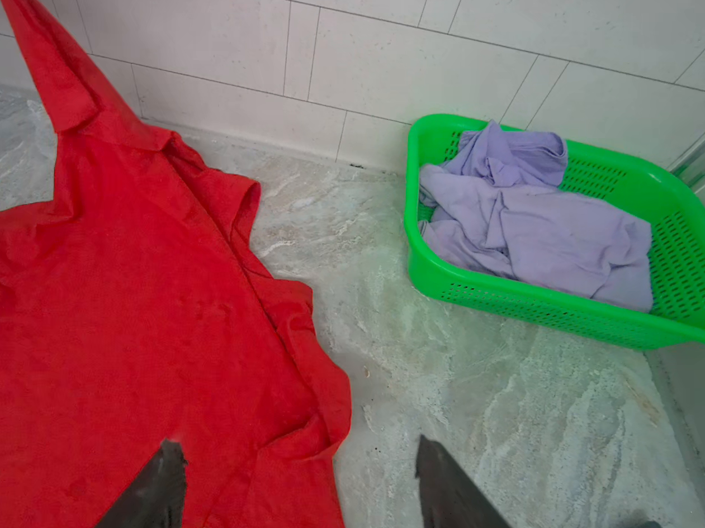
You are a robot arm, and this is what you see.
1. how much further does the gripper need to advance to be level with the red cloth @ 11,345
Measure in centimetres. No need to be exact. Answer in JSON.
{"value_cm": 24}
